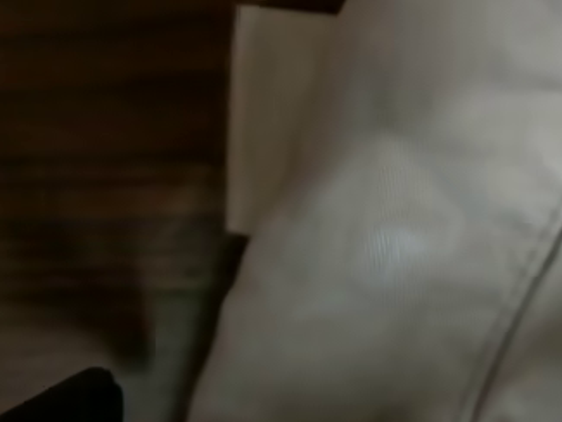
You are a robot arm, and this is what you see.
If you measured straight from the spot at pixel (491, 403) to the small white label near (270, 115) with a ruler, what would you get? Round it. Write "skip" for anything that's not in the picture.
My estimate is 0.06m.
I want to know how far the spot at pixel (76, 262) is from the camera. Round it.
Roughly 0.10m.
